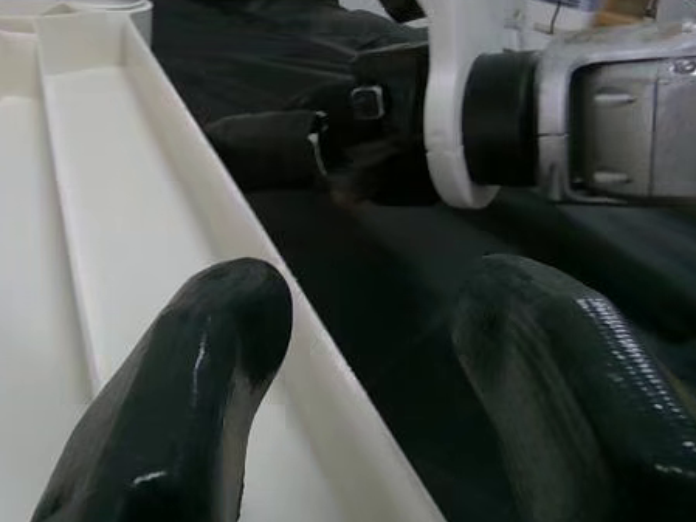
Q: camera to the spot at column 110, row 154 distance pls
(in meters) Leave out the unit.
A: 0.228
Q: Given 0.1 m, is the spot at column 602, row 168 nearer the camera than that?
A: No
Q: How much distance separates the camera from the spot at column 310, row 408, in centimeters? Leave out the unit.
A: 14.0
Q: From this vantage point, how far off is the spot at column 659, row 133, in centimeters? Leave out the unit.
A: 19.9
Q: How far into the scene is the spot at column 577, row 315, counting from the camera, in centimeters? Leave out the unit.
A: 7.4
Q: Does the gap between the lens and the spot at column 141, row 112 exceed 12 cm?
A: Yes
